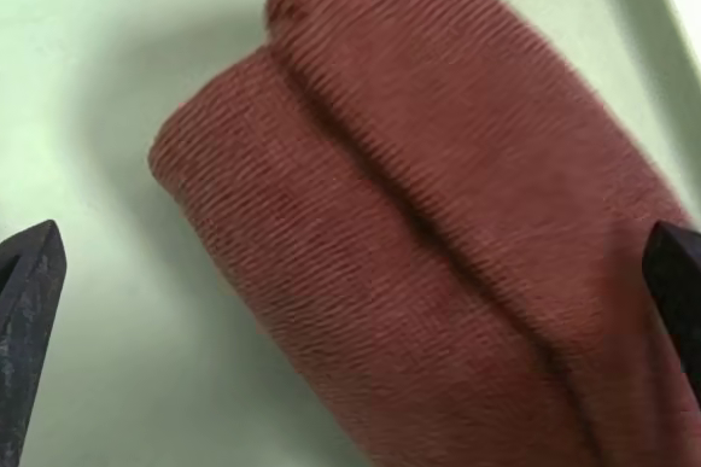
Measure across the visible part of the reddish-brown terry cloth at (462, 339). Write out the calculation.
Physical size ≈ 7.3 cm
Edge pixels: (347, 431), (662, 182)
Size in the image = √((662 − 347)² + (431 − 182)²) = 402 px
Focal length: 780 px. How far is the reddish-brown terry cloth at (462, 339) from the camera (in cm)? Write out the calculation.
Depth = focal length × physical size ÷ size in the image = 780 × 7.3 ÷ 402 = 14.2 cm
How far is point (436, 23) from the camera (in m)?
0.133
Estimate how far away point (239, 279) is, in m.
0.139
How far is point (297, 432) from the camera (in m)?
0.174
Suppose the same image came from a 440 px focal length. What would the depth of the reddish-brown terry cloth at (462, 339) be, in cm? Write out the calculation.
Depth = focal length × physical size ÷ size in the image = 440 × 7.3 ÷ 402 = 8.0 cm
